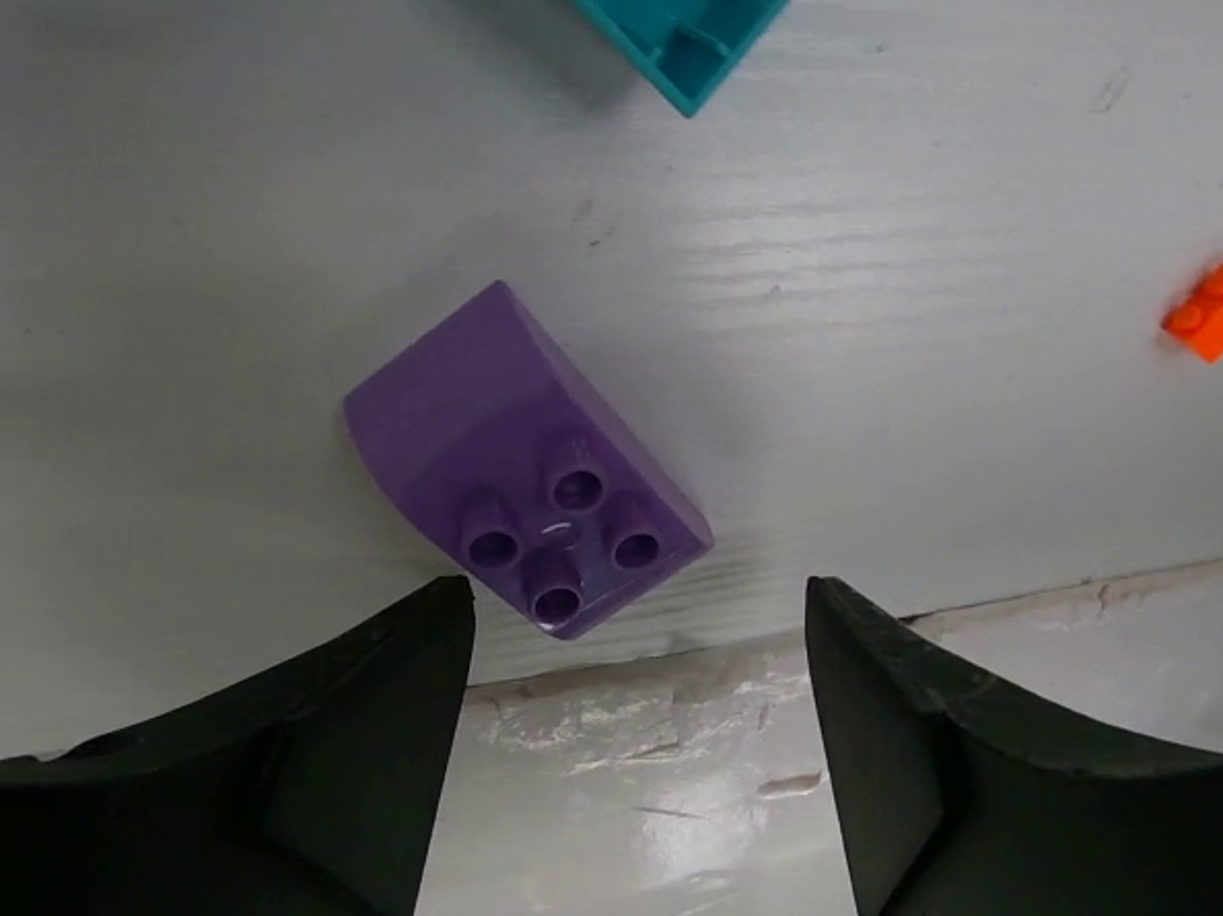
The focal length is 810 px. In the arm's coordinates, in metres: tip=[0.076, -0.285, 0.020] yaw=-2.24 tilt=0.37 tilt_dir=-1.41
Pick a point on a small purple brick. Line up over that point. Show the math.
Small purple brick: at (482, 433)
Spot straight below the gripper: (633, 593)
Gap right in the picture ≈ -0.022 m
Gap up in the picture ≈ 0.040 m
Picture right, in the arm's axes = (cos(yaw), sin(yaw)) = (cos(-2.24), sin(-2.24)) = (-0.620, -0.784)
Picture up, in the arm's axes = (-sin(yaw), cos(yaw)) = (0.784, -0.620)
Move = gap right × picture right + gap up × picture up = -0.022 × (-0.620, -0.784) + 0.040 × (0.784, -0.620) = (0.045, -0.008) m
Goal = tip + move = (0.076, -0.285) + (0.045, -0.008) = (0.121, -0.293) m
Distance to move = √(0.045² + (-0.008)²) = 0.046 m
Lined up to begin with (within 0.02 m)? 0.046 ≥ 0.02, so no
